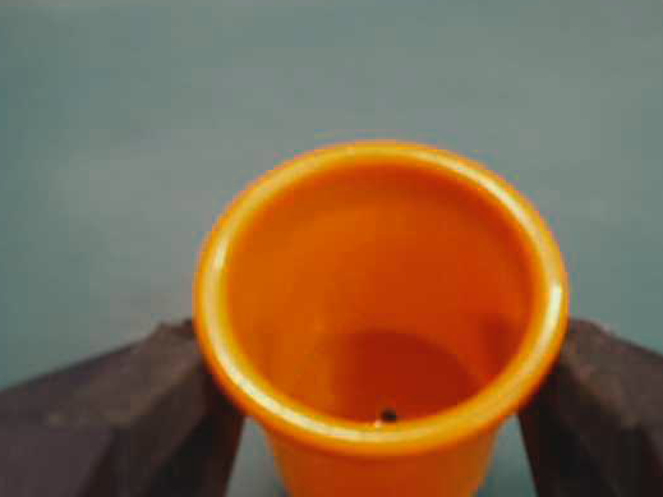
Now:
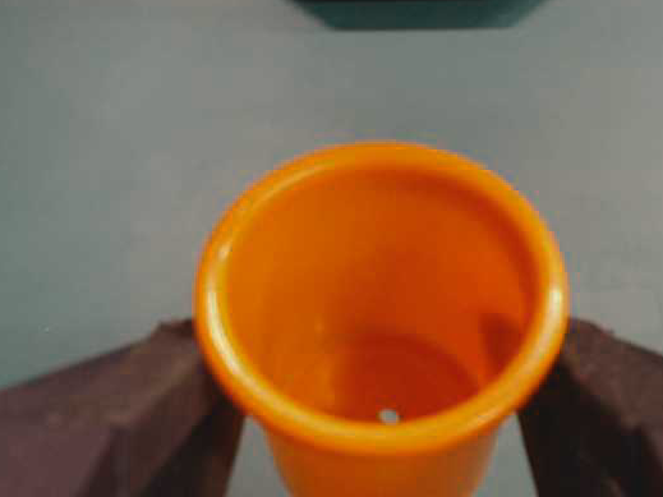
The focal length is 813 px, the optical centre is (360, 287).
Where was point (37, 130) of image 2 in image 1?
out of view
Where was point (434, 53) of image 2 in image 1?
out of view
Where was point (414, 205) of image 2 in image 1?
moved
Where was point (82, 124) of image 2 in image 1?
out of view
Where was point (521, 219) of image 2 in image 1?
moved
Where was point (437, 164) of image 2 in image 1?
moved
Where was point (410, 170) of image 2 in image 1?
moved
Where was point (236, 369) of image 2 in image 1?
moved
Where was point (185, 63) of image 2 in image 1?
out of view
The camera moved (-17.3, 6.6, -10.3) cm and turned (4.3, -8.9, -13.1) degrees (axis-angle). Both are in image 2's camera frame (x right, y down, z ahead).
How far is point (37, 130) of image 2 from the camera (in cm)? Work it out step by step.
In image 1: out of view, so can't triangulate
Depth by eye ≈ 33.1 cm
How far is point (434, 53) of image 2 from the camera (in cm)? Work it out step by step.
In image 1: out of view, so can't triangulate
Depth by eye ≈ 34.7 cm
